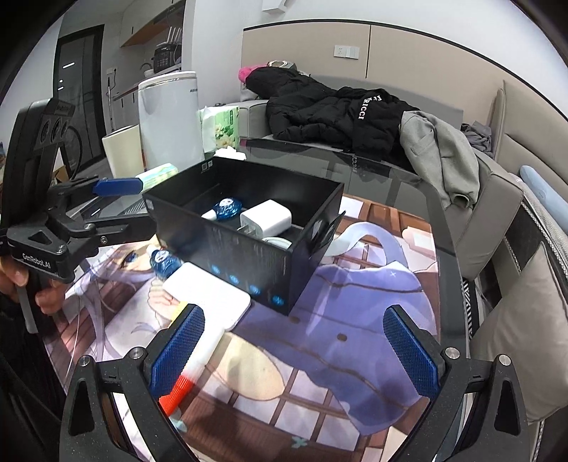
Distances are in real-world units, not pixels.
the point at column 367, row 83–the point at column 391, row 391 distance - 150.3 centimetres
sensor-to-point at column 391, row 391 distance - 12.6 centimetres
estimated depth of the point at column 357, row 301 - 19.1 centimetres
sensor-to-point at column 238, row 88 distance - 141.2 centimetres
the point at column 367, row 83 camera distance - 103.0 centimetres
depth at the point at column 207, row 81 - 114.1 centimetres
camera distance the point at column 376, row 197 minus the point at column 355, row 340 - 19.6 centimetres
